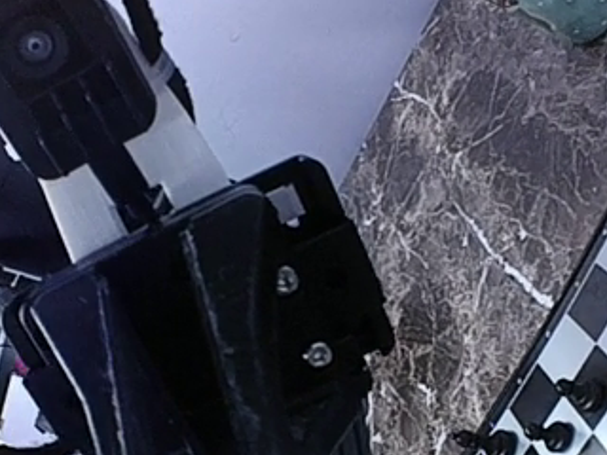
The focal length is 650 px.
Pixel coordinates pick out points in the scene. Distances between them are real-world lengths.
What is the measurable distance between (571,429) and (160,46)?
25.5 centimetres

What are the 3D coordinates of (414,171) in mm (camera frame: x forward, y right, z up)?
(615, 105, 54)

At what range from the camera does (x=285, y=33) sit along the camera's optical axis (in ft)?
2.460

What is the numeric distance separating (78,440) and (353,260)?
0.308 ft

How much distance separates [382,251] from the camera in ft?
2.035

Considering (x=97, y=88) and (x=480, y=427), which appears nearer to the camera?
(x=97, y=88)

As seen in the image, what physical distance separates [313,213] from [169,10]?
2.023ft

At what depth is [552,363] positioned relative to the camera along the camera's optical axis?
0.321m

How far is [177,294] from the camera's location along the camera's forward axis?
16.1 centimetres

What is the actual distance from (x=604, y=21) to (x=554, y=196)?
0.122 meters

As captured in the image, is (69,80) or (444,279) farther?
(444,279)

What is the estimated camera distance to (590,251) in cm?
32.4

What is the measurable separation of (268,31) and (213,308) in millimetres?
668

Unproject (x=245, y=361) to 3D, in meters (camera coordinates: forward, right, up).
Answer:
(0.114, -0.010, -0.024)

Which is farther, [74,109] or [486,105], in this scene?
[486,105]

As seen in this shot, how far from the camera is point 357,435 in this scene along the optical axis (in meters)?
0.535

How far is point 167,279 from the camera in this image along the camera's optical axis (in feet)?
0.526

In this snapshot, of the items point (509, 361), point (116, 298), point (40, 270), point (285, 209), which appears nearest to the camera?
point (116, 298)

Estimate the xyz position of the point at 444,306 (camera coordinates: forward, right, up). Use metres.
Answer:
(0.480, 0.107, -0.058)

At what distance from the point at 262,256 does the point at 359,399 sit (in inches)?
2.16

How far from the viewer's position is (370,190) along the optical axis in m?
0.700

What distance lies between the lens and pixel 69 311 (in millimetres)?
142

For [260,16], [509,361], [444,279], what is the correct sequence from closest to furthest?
[509,361], [444,279], [260,16]
